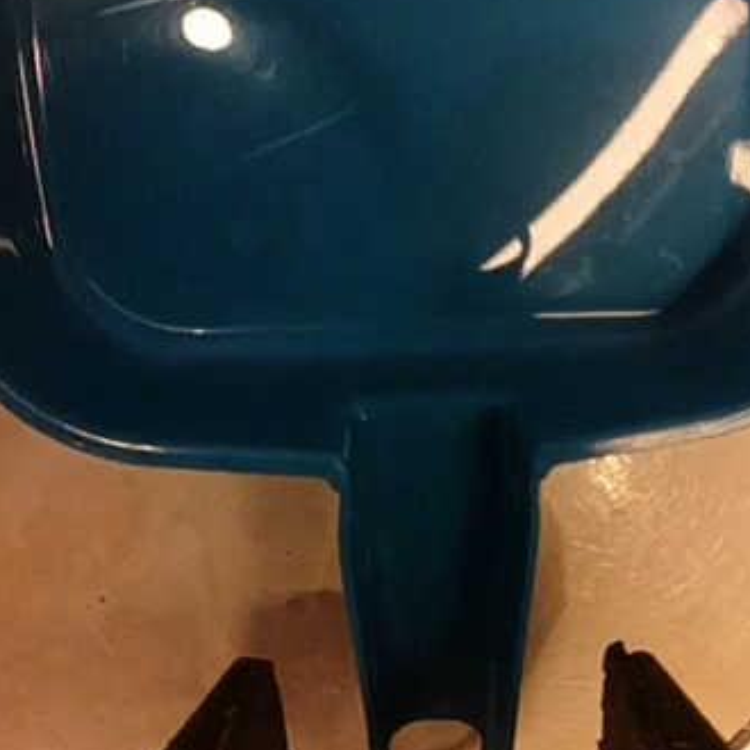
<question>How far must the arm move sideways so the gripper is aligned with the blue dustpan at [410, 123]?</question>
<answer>left: 4 mm</answer>
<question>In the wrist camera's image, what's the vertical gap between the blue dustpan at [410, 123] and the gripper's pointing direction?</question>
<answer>up: 63 mm</answer>
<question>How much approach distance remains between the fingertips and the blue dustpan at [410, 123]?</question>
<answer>roughly 36 mm</answer>
